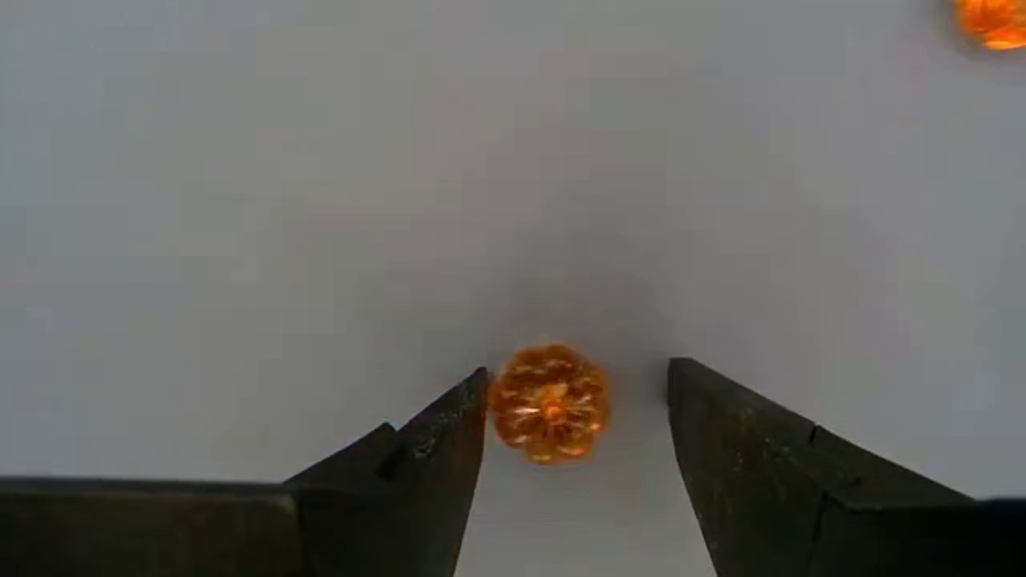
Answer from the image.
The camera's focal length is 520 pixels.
Q1. What gripper opening do I need for the small orange pumpkin trinket at (547, 391)?
a: 2.3 cm
b: 10.9 cm
c: 23.7 cm
d: 5.0 cm
A1. a

Q2. Estimate how far from the lens the small orange pumpkin trinket at (547, 391) is.
a: 10.7 cm
b: 5.9 cm
A2. a

